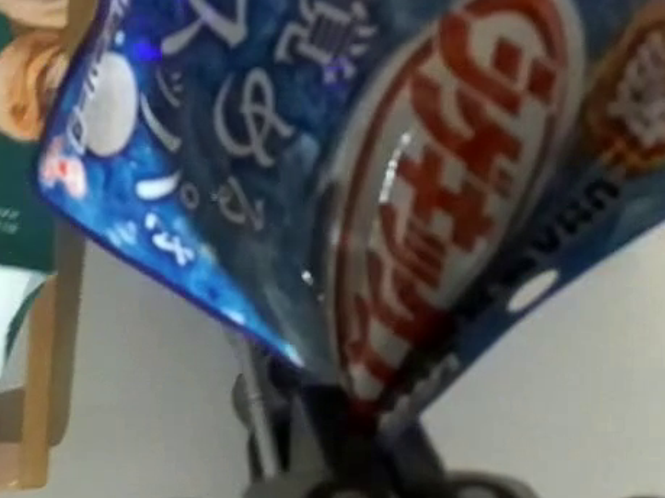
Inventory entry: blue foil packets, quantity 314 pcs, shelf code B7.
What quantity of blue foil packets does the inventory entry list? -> The entry lists 314 pcs of blue foil packets.
Guess how far the shiny blue snack packet located at (x=249, y=109) is from the lens. Use metres. -> 0.143 m
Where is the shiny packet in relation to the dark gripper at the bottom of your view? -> Held in the gripper's jaws
please estimate depth for the point at (x=199, y=388)
Use metres. -> 1.519 m
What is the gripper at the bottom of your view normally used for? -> Grasping and holding objects
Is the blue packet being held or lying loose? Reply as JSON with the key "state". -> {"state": "held"}
Tell me how far into the scene the point at (x=264, y=204) sits, measured from the camera. Use metres. -> 0.145 m
